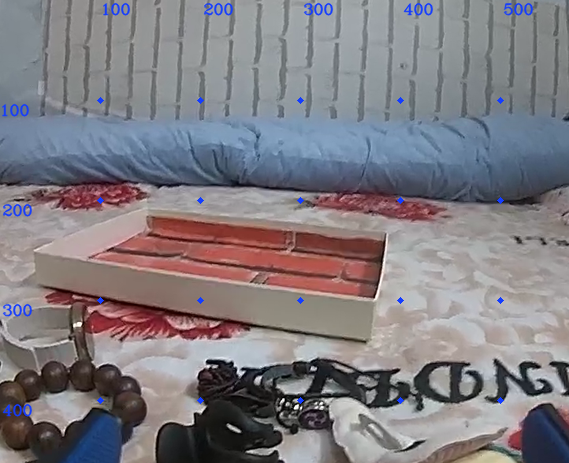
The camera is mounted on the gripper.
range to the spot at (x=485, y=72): 1395 millimetres
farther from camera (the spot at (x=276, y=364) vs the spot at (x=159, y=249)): The spot at (x=159, y=249)
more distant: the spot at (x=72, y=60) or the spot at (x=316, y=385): The spot at (x=72, y=60)
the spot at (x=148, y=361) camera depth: 322 millimetres
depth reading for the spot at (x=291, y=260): 566 millimetres
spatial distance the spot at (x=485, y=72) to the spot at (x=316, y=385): 1394 millimetres
